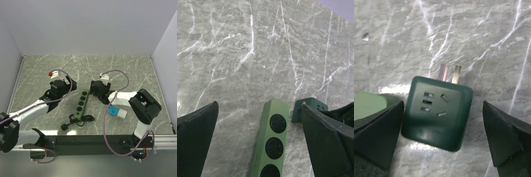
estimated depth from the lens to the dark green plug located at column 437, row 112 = 12.3 cm
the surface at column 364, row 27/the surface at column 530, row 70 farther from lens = the surface at column 364, row 27
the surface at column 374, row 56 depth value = 20.3 cm
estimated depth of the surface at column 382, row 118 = 10.5 cm
